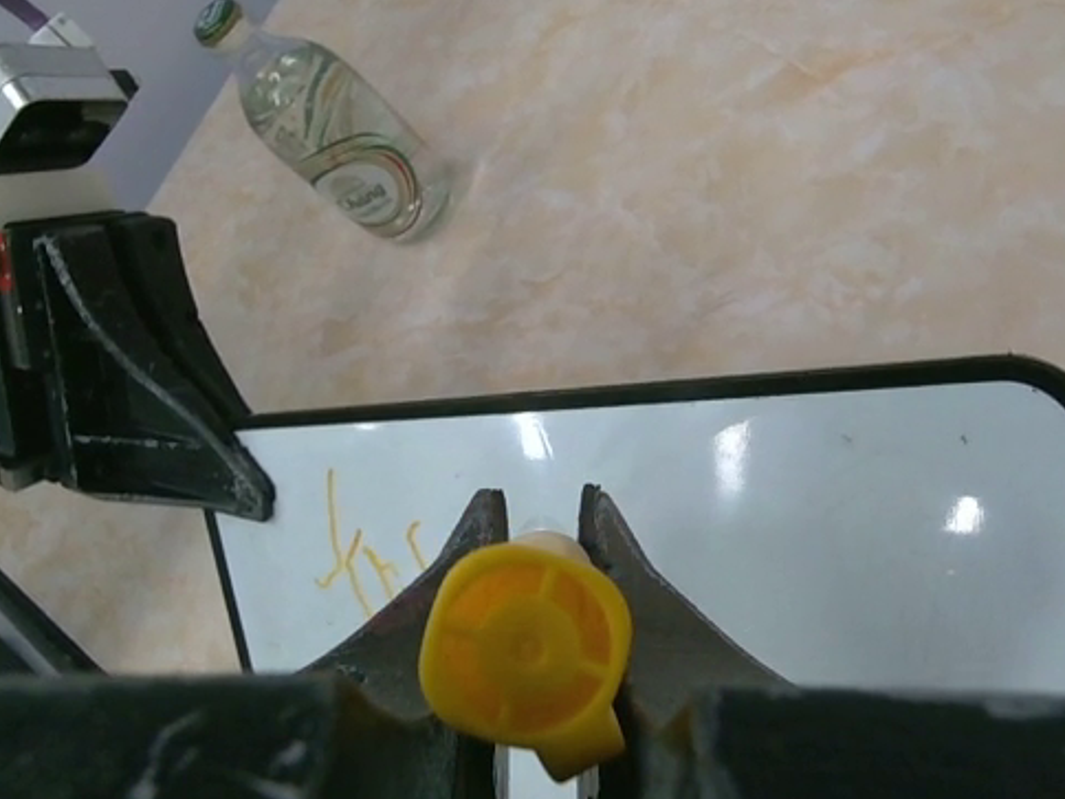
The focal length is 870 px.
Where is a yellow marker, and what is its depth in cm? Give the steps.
Location: (526, 637)
Endpoints: (422, 648), (626, 661)
Size in the image = √((626 - 422)² + (661 - 648)²) = 204 px
Physical size ≈ 1.8 cm
Distance from the camera = focal length · physical size / size in the image = 870 · 1.8 / 204 = 7.7 cm
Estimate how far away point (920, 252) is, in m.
0.374
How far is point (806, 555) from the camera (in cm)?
21.8
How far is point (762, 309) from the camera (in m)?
0.401
